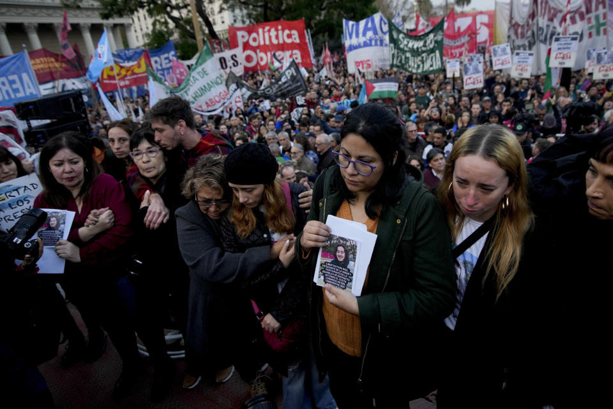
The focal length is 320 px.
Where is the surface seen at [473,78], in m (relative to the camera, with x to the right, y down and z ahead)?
(5.24, -3.96, 9.93)

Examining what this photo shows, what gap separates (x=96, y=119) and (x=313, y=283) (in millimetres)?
18297

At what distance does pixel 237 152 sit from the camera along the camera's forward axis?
1742 mm

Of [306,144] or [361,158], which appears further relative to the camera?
[306,144]

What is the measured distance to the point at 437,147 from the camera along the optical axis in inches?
228

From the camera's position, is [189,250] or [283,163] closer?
[189,250]

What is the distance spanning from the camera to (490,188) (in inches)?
53.2

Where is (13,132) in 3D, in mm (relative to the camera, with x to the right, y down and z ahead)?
(-4157, -1020, 4492)

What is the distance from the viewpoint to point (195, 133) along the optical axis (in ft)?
9.45

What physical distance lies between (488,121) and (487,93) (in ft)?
22.3

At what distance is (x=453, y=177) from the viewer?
154 cm

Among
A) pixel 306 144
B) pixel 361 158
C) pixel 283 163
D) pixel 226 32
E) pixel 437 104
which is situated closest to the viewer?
pixel 361 158

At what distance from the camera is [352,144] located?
1.33m

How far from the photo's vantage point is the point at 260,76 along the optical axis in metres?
21.8

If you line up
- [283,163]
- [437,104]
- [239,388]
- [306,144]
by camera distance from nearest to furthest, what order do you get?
[239,388]
[283,163]
[306,144]
[437,104]

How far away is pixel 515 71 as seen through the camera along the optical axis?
958 cm

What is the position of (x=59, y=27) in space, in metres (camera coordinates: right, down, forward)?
(-33.31, -23.77, 42.59)

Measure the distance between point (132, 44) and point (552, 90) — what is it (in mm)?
57530

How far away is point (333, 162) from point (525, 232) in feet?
10.1

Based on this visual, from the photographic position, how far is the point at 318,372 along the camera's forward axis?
2.05m

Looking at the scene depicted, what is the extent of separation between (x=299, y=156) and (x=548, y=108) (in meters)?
7.32

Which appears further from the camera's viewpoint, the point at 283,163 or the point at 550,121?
the point at 550,121

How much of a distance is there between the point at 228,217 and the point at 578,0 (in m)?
10.3
